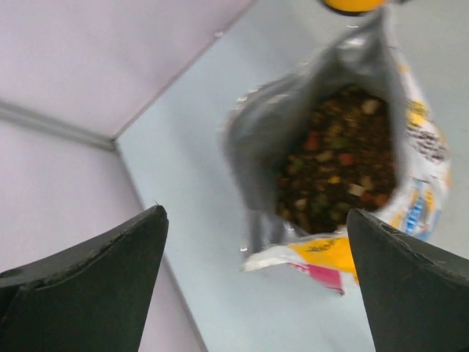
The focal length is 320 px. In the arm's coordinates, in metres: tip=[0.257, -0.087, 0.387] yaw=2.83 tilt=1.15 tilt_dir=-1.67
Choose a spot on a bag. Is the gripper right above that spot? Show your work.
Bag: pixel (361, 61)
Spot straight below the gripper: (364, 236)
Error right in the picture: about 0.041 m
Error up in the picture: about 0.147 m
Picture right, in the arm's axes = (cos(yaw), sin(yaw)) = (cos(2.83), sin(2.83)) = (-0.952, 0.307)
Picture up, in the arm's axes = (-sin(yaw), cos(yaw)) = (-0.307, -0.952)
Move = error right * picture right + error up * picture up = 0.041 * (-0.952, 0.307) + 0.147 * (-0.307, -0.952) = (-0.084, -0.127) m
New position = tip + move = (0.257, -0.087) + (-0.084, -0.127) = (0.173, -0.214) m
Length of the move = sqrt((-0.084)^2 + (-0.127)^2) = 0.152 m
Lined up (within 0.02 m)? 0.152 >= 0.02, so no
